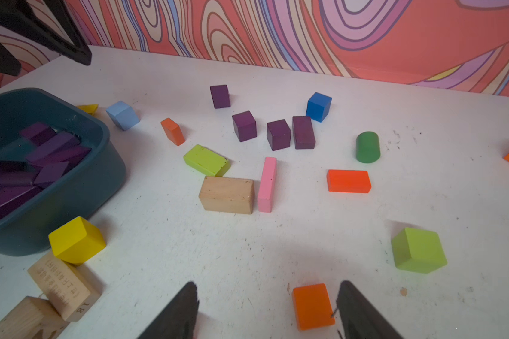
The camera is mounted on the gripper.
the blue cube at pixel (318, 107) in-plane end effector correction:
Right: 3 inches; up: 1 inch
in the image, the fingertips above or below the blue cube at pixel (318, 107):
Below
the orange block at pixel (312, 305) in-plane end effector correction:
Right: 2 inches; down: 3 inches
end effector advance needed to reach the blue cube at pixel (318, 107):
11 inches
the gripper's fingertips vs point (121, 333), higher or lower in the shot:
Higher
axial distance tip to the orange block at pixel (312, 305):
2 inches
